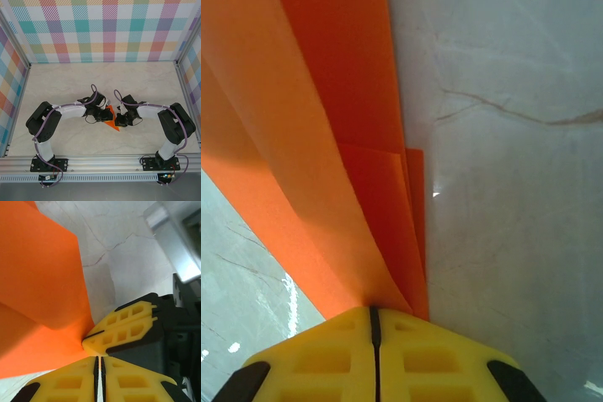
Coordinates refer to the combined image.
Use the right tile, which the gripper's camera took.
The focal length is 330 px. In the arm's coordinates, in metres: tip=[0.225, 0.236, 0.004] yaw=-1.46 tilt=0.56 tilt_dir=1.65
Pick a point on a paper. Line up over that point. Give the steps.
Paper: pixel (301, 157)
Spot straight below the gripper: (380, 323)
Gap right in the picture ~ -0.021 m
Gap up in the picture ~ 0.047 m
Picture right, in the arm's axes = (cos(yaw), sin(yaw)) = (cos(-1.46), sin(-1.46)) = (0.111, -0.994)
Picture up, in the arm's axes = (-sin(yaw), cos(yaw)) = (0.994, 0.111)
Move = gap right * picture right + gap up * picture up = -0.021 * (0.111, -0.994) + 0.047 * (0.994, 0.111) = (0.044, 0.026) m
Goal = tip + move = (0.225, 0.236) + (0.044, 0.026) = (0.269, 0.262) m
Distance to move = sqrt(0.044**2 + 0.026**2) = 0.051 m
Lined up before the move (within 0.02 m)? 0.051 >= 0.02, so no
